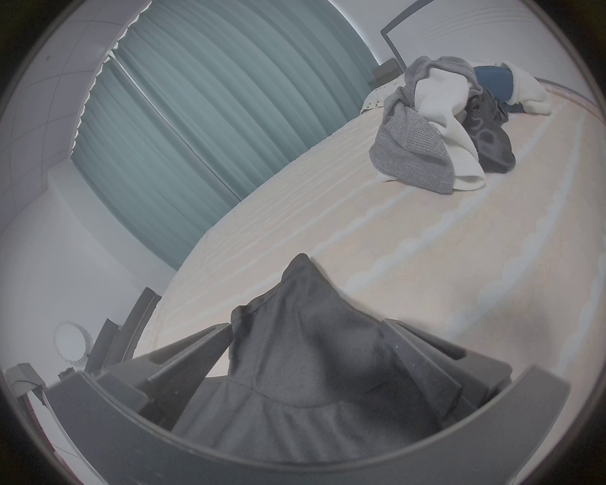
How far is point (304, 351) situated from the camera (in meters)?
0.127

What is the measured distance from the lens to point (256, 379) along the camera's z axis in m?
0.128

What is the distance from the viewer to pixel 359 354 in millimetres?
96

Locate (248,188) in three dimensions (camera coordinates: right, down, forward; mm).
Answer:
(-496, -496, 1410)

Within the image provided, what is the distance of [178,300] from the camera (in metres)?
0.498

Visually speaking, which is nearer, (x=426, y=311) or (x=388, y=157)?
(x=426, y=311)

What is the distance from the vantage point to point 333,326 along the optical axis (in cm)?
12.4

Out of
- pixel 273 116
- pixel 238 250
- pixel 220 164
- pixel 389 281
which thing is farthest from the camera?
pixel 220 164

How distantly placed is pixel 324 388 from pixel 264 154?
4.762 ft

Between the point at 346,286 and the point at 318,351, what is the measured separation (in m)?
0.067

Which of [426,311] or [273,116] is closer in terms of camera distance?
[426,311]

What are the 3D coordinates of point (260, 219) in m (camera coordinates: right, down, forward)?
(-0.128, -0.070, 0.488)

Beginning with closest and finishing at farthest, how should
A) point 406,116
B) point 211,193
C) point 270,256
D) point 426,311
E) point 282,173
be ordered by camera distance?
point 426,311 < point 406,116 < point 270,256 < point 282,173 < point 211,193

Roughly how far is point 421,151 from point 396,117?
0.078m

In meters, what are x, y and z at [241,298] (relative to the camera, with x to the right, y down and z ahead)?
(-0.101, 0.092, 0.254)

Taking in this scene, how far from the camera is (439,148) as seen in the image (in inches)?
5.16

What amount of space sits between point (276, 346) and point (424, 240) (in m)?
0.176

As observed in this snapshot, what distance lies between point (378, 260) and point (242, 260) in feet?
0.992

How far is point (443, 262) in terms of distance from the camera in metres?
0.109

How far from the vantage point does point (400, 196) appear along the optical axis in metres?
0.191

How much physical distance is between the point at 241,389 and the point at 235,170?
1507mm

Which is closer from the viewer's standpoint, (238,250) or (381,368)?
(381,368)

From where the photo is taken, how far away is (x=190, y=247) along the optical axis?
6.004 ft
